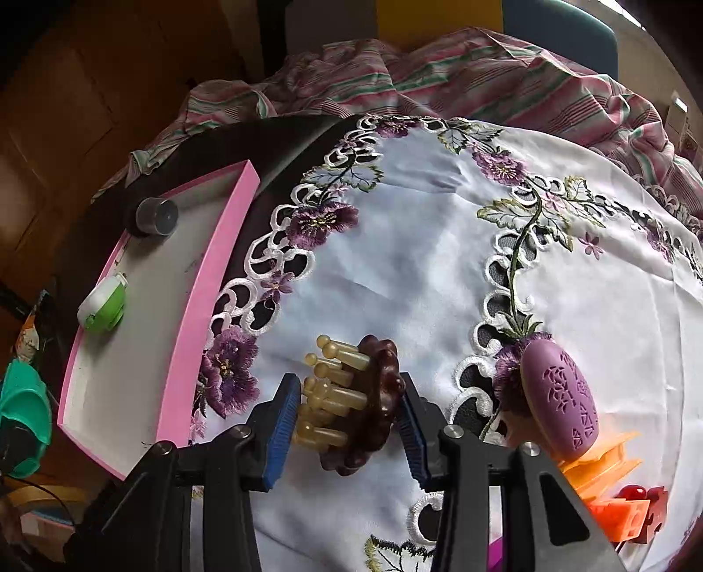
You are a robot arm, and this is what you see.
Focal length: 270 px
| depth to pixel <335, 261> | 19.0 centimetres |
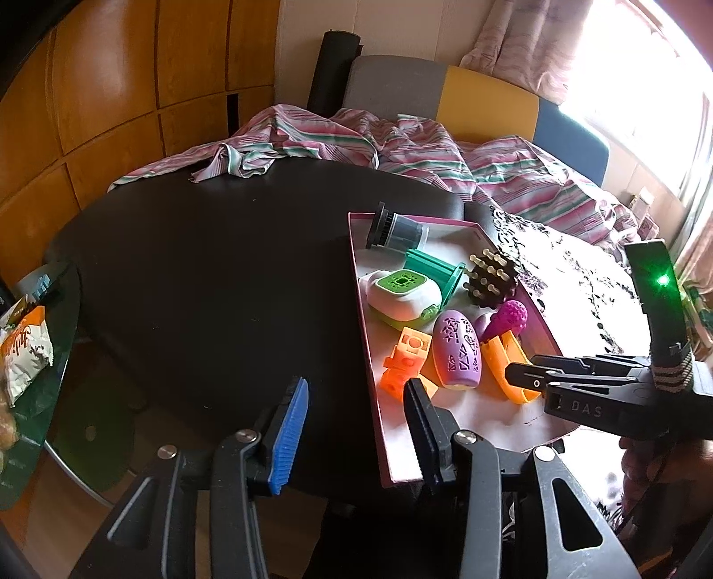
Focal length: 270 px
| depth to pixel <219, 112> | 82.1 centimetres |
